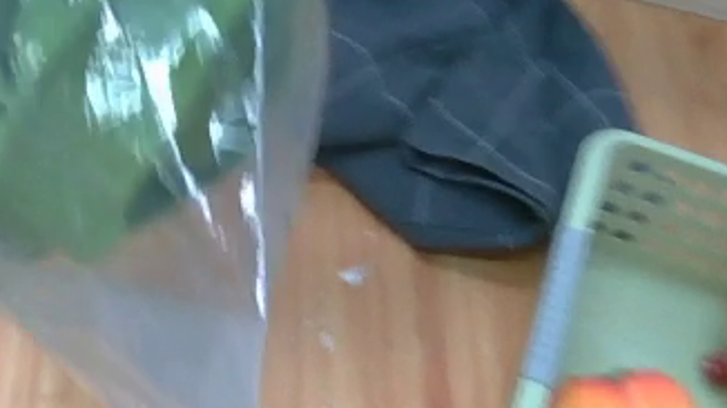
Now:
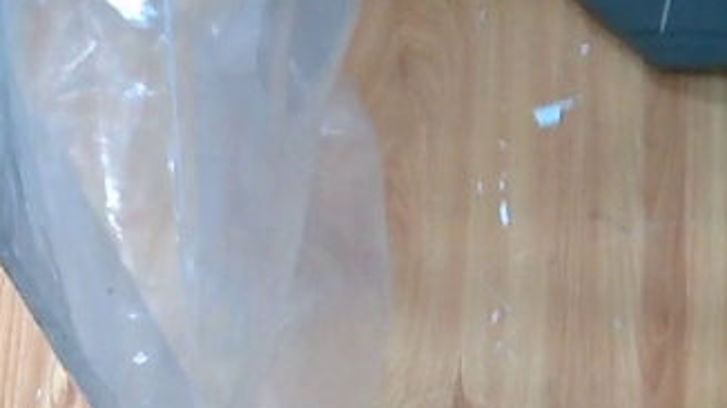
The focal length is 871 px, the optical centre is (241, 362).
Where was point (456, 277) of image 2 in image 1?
[298, 384]
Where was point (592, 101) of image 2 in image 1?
[378, 269]
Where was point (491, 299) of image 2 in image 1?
[323, 399]
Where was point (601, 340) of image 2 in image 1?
out of view
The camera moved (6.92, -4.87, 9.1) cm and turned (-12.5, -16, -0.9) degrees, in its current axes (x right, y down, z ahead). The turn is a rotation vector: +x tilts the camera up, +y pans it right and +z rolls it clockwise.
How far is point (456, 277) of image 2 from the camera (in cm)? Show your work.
Same point in image 1: (298, 384)
Lens distortion: small
Corrected for the turn = (298, 384) rotated by (12.5, 16, 0.9) degrees = (559, 189)
Parallax in x = 559 − 456 = 103 px
Pixels from centre = 559 − 241 = 318 px
Depth = (focal length × move right − pixels from centre × move ahead) / parallax = (871 × 6.92 − 318 × 9.1) / 103 = (6027.32 − 2893.8) / 103 = 3133.52 / 103 = 30.4 cm
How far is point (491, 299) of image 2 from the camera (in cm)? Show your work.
Same point in image 1: (323, 399)
Lens distortion: small
Corrected for the turn = (323, 399) rotated by (12.5, 16, 0.9) degrees = (587, 205)
Parallax in x = 587 − 491 = 96 px
Pixels from centre = 587 − 241 = 346 px
Depth = (focal length × move right − pixels from centre × move ahead) / parallax = (871 × 6.92 − 346 × 9.1) / 96 = (6027.32 − 3148.6) / 96 = 2878.72 / 96 = 30.0 cm
